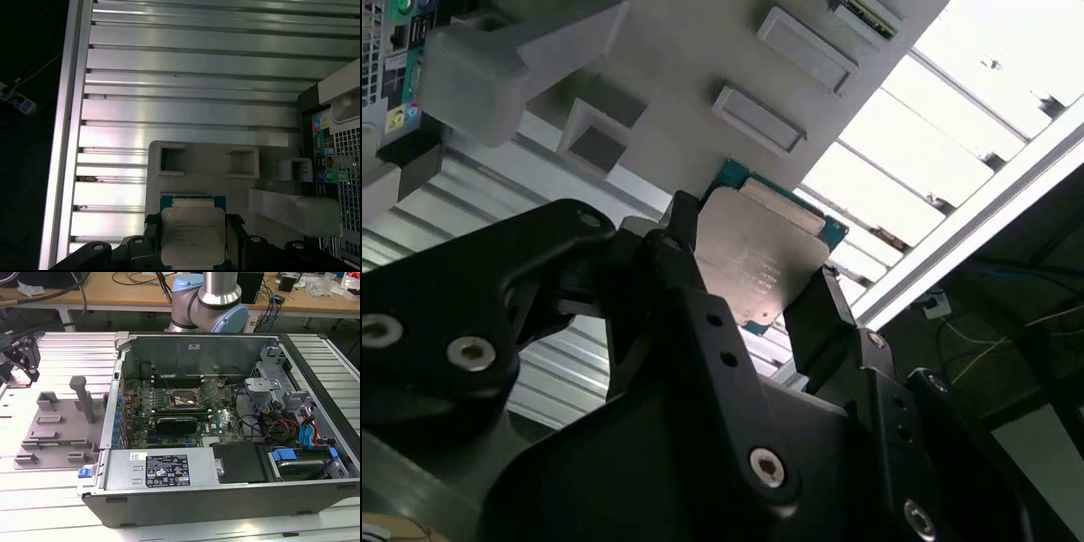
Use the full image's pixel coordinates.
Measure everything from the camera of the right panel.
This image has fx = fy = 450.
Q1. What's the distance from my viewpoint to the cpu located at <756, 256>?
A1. 14.1 cm

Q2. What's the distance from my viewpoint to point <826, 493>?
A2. 7.0 cm

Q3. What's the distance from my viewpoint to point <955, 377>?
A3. 154.5 cm

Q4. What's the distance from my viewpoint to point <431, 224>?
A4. 35.9 cm

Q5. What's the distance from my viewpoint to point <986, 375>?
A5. 152.3 cm

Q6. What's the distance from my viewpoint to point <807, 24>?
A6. 23.8 cm

